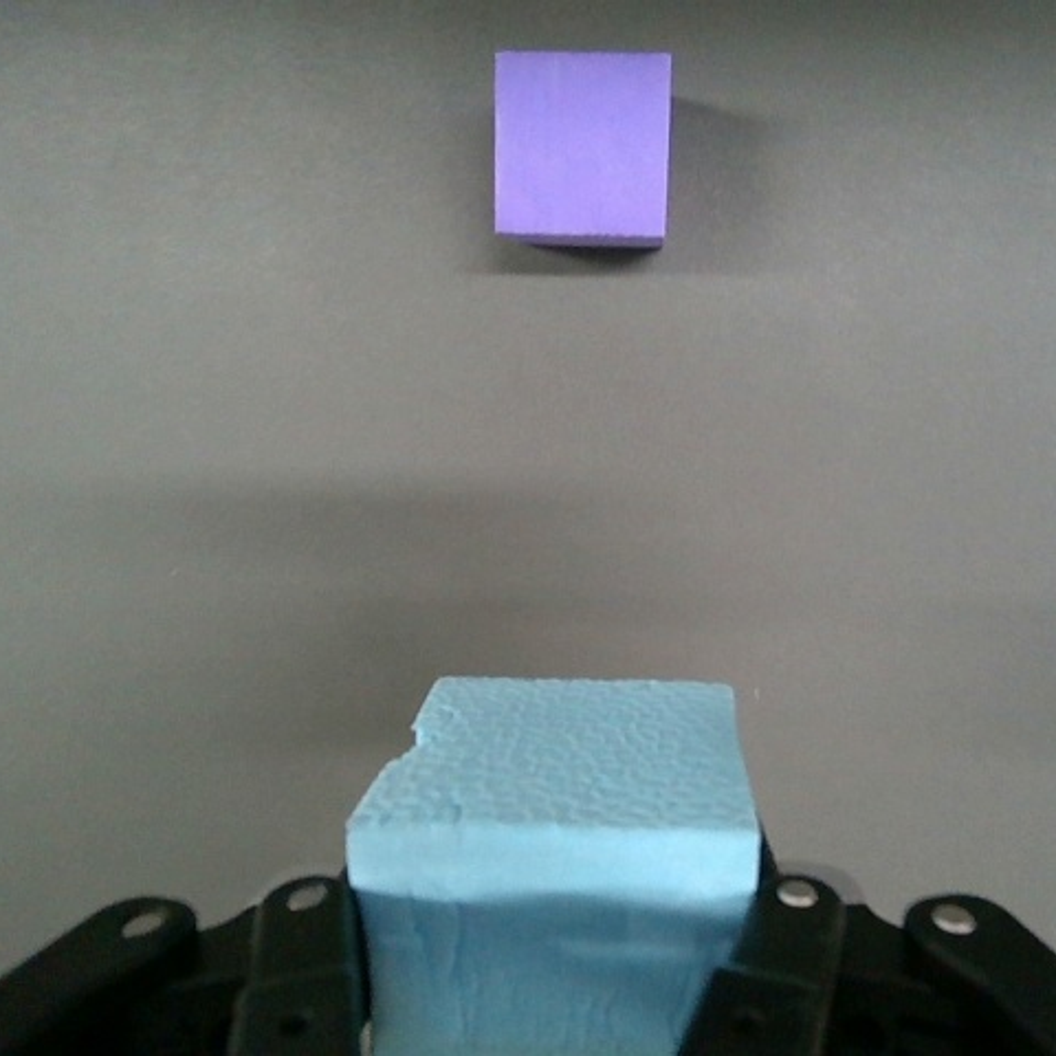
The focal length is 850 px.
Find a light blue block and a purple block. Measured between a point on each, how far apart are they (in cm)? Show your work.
Light blue block: at (557, 845), depth ≈ 11.7 cm
Purple block: at (581, 148), depth ≈ 29.6 cm
Gap in the image plane ≈ 17.7 cm
Depth gap = 29.6 - 11.7 = 17.9 cm
Total distance = √(gap in the image plane² + depth gap²) = √(17.7² + 17.9²) = 25.2 cm
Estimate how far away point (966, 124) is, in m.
0.34
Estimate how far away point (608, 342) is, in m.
0.37
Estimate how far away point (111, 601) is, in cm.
41.0
